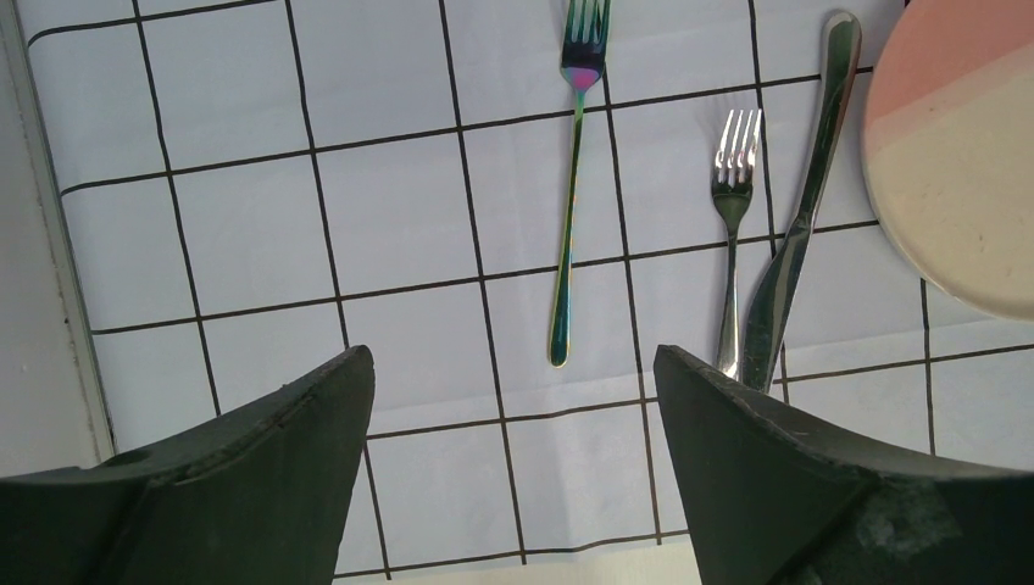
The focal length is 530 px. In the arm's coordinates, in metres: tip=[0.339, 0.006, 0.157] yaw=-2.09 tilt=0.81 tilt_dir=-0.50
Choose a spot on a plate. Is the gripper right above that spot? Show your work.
Plate: at (963, 159)
Spot straight below the gripper: (521, 306)
Error right in the picture ≈ 0.237 m
Error up in the picture ≈ 0.080 m
Picture right, in the arm's axes = (cos(yaw), sin(yaw)) = (cos(-2.09), sin(-2.09)) = (-0.496, -0.868)
Picture up, in the arm's axes = (-sin(yaw), cos(yaw)) = (0.868, -0.496)
Move = error right * picture right + error up * picture up = 0.237 * (-0.496, -0.868) + 0.080 * (0.868, -0.496) = (-0.048, -0.245) m
Goal = tip + move = (0.339, 0.006) + (-0.048, -0.245) = (0.291, -0.239) m
Distance to move = sqrt((-0.048)^2 + (-0.245)^2) = 0.250 m
Lined up (within 0.02 m)? 0.250 >= 0.02, so no
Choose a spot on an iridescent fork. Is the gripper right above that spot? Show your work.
Iridescent fork: at (570, 219)
Spot straight below the gripper: (521, 306)
Error right in the picture ≈ 0.026 m
Error up in the picture ≈ 0.048 m
Picture right, in the arm's axes = (cos(yaw), sin(yaw)) = (cos(-2.09), sin(-2.09)) = (-0.496, -0.868)
Picture up, in the arm's axes = (-sin(yaw), cos(yaw)) = (0.868, -0.496)
Move = error right * picture right + error up * picture up = 0.026 * (-0.496, -0.868) + 0.048 * (0.868, -0.496) = (0.029, -0.046) m
Goal = tip + move = (0.339, 0.006) + (0.029, -0.046) = (0.368, -0.040) m
Distance to move = sqrt(0.029^2 + (-0.046)^2) = 0.054 m
Lined up (within 0.02 m)? 0.054 >= 0.02, so no
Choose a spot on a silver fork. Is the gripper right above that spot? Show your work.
Silver fork: at (733, 219)
Spot straight below the gripper: (521, 306)
Error right in the picture ≈ 0.116 m
Error up in the picture ≈ 0.048 m
Picture right, in the arm's axes = (cos(yaw), sin(yaw)) = (cos(-2.09), sin(-2.09)) = (-0.496, -0.868)
Picture up, in the arm's axes = (-sin(yaw), cos(yaw)) = (0.868, -0.496)
Move = error right * picture right + error up * picture up = 0.116 * (-0.496, -0.868) + 0.048 * (0.868, -0.496) = (-0.016, -0.124) m
Goal = tip + move = (0.339, 0.006) + (-0.016, -0.124) = (0.323, -0.118) m
Distance to move = sqrt((-0.016)^2 + (-0.124)^2) = 0.125 m
Lined up (within 0.02 m)? 0.125 >= 0.02, so no
